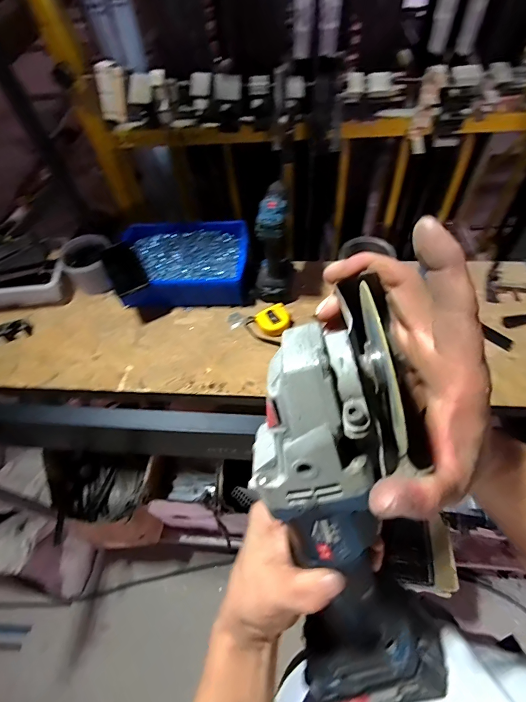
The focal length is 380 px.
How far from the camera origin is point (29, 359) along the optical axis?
824 mm

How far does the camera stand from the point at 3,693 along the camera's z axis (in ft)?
4.18

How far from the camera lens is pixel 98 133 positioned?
2.905ft

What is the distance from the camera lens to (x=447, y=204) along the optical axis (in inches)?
40.91

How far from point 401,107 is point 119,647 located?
179.7cm

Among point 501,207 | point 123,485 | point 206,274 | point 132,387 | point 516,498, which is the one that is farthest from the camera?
point 501,207

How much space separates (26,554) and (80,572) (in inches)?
10.73

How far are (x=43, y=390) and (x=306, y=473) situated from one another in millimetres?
743

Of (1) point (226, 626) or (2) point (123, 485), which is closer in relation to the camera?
(1) point (226, 626)

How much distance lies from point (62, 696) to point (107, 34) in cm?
189.1

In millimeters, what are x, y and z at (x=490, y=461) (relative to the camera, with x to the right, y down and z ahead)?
(145, 70, 244)

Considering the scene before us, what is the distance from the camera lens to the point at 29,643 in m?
1.33

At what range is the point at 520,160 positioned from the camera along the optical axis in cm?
158.2

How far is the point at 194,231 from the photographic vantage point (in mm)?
929

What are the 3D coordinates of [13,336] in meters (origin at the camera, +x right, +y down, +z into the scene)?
(-0.555, -0.032, 0.853)

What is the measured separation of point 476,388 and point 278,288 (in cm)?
65.2

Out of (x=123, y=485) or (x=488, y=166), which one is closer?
(x=123, y=485)

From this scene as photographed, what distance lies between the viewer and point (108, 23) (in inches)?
30.48

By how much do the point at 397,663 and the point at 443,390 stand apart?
228 millimetres

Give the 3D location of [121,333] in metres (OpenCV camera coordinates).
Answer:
(-0.315, -0.039, 0.852)

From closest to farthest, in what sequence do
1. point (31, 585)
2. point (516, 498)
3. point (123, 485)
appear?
point (516, 498)
point (123, 485)
point (31, 585)

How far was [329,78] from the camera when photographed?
74.8cm
